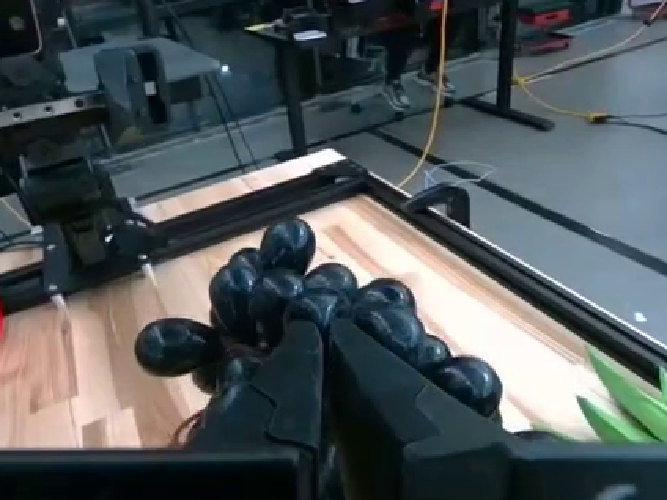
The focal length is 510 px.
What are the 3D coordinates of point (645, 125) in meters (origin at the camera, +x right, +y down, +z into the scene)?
(1.695, -0.684, 2.972)

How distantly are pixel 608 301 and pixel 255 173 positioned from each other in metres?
1.459

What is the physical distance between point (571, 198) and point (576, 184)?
0.444ft

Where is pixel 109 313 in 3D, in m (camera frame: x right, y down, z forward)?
(-0.246, 0.070, 0.535)

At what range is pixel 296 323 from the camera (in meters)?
0.104

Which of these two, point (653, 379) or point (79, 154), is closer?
point (653, 379)

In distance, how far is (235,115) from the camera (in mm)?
3566

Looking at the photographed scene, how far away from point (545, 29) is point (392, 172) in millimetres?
2432

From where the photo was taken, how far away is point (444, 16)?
2.405 m

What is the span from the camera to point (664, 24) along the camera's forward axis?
464.0 centimetres

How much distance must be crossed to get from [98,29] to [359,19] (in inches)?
73.60

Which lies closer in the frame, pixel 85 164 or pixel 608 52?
pixel 85 164

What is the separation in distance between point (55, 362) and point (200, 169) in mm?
2683

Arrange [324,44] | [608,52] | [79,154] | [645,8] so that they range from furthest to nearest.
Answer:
1. [645,8]
2. [608,52]
3. [324,44]
4. [79,154]

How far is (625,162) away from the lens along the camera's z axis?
262.0 centimetres

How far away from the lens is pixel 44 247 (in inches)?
24.32

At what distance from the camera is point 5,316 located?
21.42 inches

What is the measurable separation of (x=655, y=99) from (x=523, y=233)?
5.832ft

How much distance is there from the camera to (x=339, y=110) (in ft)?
11.748

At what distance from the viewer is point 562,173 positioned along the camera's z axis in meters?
2.592

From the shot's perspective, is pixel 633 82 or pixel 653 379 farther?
pixel 633 82

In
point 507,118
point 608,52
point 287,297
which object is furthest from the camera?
point 608,52

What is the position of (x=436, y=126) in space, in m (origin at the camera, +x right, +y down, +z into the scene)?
(0.629, -0.769, 3.264)
